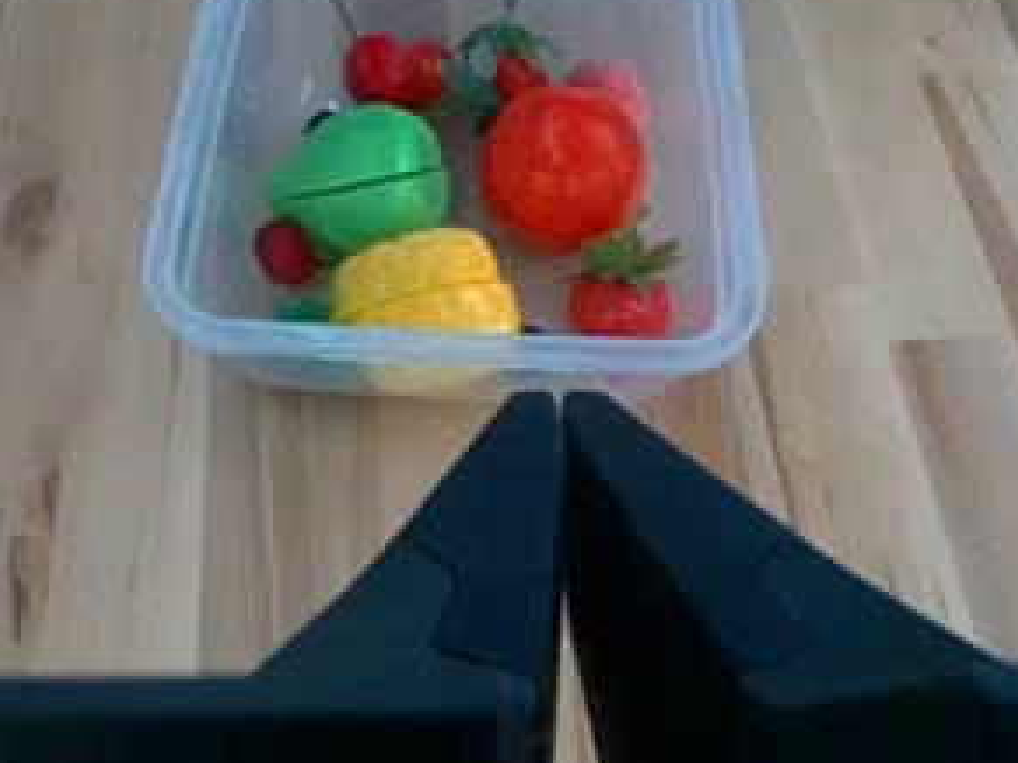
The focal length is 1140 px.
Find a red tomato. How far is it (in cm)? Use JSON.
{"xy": [564, 166], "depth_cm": 36.1}
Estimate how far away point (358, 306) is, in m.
0.335
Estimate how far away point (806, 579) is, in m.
0.069
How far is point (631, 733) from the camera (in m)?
0.078
